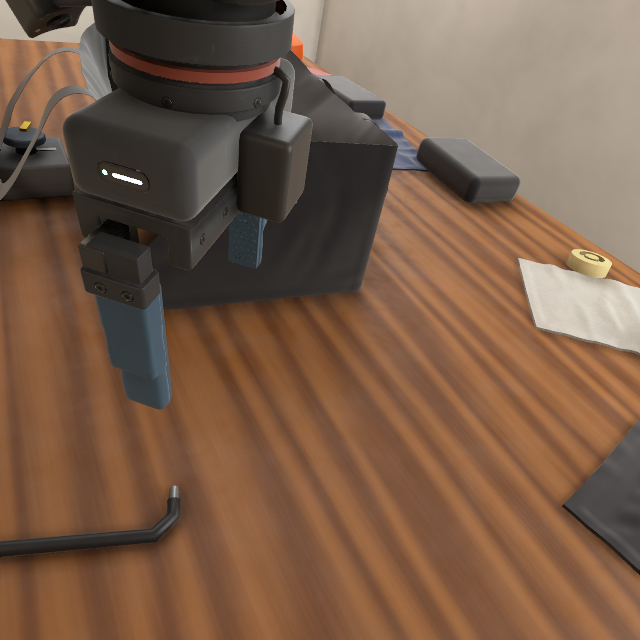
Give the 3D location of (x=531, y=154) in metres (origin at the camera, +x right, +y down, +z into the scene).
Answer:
(0.705, -0.552, 1.648)

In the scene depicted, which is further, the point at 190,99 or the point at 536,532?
the point at 536,532

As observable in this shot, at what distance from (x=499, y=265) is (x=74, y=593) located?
0.766 m

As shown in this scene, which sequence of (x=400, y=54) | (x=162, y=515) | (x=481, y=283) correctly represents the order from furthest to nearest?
(x=400, y=54) > (x=481, y=283) > (x=162, y=515)

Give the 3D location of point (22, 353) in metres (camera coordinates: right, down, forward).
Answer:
(-0.324, 0.036, 0.538)

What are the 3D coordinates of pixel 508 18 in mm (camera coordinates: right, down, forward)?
(618, -989, 1621)

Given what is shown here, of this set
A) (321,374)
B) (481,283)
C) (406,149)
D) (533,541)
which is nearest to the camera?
(533,541)

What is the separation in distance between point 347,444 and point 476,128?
1.638 m

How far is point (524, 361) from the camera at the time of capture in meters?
0.678

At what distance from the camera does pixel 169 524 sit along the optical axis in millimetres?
415

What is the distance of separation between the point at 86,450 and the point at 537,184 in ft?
5.326

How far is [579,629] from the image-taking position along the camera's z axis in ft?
1.371

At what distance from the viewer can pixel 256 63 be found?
16.7 cm

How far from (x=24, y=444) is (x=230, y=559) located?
22.1 centimetres

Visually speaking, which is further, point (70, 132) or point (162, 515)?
point (162, 515)

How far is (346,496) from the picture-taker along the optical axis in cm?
47.5

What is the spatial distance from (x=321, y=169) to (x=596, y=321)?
50.7cm

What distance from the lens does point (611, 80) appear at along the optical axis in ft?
4.557

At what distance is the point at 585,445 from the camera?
0.579 meters

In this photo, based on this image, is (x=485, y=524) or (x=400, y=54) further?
(x=400, y=54)

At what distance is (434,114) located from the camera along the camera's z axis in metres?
1.982

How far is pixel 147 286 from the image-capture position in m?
0.180

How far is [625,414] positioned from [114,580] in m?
0.609
